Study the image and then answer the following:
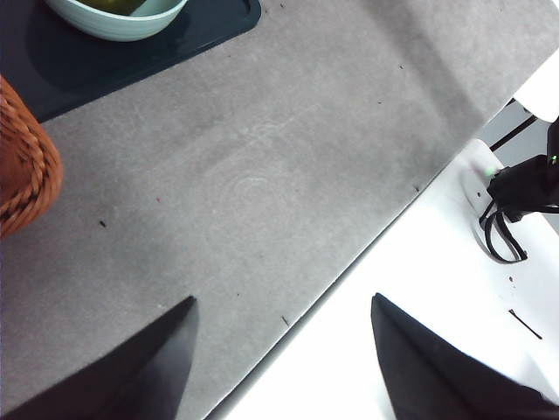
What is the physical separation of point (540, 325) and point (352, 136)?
1.030 ft

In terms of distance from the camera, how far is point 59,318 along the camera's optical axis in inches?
10.15

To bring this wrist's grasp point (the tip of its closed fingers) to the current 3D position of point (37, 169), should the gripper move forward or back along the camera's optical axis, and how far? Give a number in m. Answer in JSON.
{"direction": "forward", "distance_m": 0.096}

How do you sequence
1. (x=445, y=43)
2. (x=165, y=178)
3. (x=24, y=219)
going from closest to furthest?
(x=24, y=219)
(x=165, y=178)
(x=445, y=43)

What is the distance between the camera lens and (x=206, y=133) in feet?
1.134

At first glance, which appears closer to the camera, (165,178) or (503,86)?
(165,178)

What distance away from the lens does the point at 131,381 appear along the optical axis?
79 mm

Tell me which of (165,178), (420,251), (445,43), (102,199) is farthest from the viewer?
(445,43)

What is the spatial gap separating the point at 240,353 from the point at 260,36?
1.004 ft

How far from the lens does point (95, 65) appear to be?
1.037 ft

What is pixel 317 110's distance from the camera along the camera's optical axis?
412 millimetres

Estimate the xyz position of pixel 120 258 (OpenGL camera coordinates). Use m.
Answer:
(-0.118, -0.034, -0.285)

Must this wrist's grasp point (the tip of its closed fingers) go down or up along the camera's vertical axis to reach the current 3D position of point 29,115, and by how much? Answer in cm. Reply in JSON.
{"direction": "up", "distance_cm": 8.4}

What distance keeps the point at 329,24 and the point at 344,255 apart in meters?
0.271

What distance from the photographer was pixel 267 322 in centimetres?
32.0

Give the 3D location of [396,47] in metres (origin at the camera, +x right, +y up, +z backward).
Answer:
(0.140, 0.206, -0.504)

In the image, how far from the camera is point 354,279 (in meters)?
0.371

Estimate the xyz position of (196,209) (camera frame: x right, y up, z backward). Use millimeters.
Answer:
(-73, 1, -321)

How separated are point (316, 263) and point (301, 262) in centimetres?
1.5

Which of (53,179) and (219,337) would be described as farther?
(219,337)

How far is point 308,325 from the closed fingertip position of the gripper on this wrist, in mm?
224

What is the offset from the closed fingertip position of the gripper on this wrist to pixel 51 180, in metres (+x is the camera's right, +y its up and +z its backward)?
(-0.130, 0.046, -0.097)

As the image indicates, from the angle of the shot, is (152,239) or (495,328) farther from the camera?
(495,328)

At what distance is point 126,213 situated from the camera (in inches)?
11.64

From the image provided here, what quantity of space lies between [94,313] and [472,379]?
0.839 ft

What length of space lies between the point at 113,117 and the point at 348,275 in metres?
0.242

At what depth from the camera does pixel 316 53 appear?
436 millimetres
